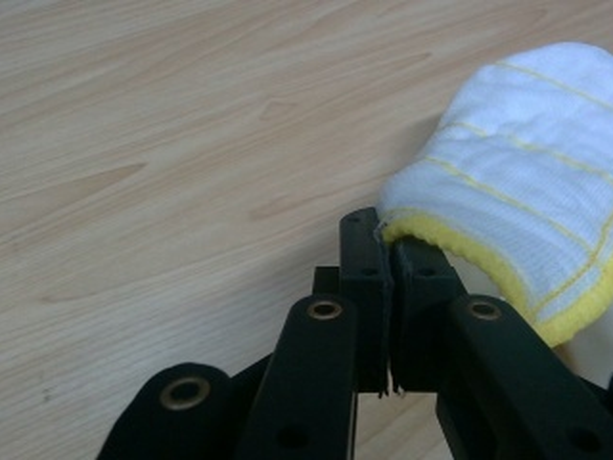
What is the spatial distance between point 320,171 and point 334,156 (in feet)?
0.039

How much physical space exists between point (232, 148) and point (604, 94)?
167mm

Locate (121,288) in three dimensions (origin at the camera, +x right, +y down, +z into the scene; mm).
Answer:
(-76, 24, 179)

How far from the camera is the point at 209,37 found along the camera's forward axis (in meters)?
0.264

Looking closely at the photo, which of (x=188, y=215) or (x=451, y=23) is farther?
(x=451, y=23)

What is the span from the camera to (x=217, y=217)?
0.639 ft

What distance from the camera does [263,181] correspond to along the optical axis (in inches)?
8.04

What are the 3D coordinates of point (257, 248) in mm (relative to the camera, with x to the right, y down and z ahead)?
(-21, 8, 186)

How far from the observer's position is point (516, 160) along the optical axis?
0.125 meters

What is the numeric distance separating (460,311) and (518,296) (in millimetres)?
29

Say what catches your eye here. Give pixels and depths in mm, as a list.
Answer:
- cloth (546, 192): 113 mm

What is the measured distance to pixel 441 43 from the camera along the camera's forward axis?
0.832 ft

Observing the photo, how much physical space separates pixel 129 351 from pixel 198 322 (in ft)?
0.089

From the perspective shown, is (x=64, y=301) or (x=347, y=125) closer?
(x=64, y=301)

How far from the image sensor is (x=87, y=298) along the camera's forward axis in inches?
7.01

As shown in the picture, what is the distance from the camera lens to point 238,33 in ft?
0.868

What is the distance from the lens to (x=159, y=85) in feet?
0.797

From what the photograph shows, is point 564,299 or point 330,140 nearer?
point 564,299
